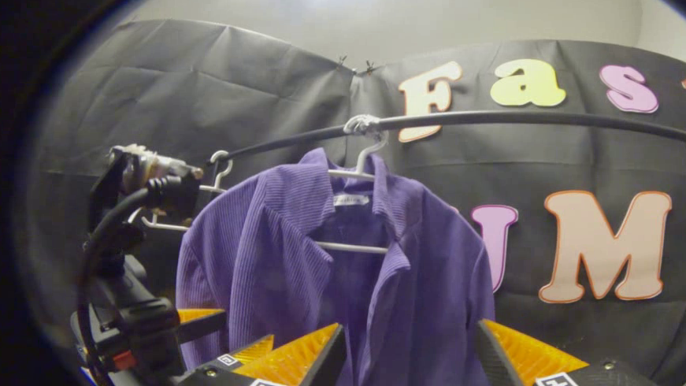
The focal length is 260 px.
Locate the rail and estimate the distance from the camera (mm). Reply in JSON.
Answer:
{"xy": [530, 119], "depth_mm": 219}

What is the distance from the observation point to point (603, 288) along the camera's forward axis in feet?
0.958

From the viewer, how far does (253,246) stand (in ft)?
0.841

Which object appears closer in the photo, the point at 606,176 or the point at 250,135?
the point at 606,176

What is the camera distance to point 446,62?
0.852 metres

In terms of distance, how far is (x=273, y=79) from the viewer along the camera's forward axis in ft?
2.802

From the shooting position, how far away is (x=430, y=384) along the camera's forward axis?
0.251 m

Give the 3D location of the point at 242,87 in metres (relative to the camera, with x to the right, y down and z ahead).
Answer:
(-0.381, -0.427, 0.776)

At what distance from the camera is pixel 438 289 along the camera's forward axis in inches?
11.70

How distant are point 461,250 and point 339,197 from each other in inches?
7.17

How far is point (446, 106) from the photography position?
76.0cm

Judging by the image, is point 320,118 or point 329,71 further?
point 329,71

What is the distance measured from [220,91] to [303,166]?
0.679m

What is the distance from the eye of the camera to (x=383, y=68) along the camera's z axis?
111.6 centimetres

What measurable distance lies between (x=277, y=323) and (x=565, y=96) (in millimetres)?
915

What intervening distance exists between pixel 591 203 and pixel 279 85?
1.062 m

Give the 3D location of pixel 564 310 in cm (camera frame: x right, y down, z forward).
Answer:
(49.9, 30.5, 35.0)

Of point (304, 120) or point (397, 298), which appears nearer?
point (397, 298)
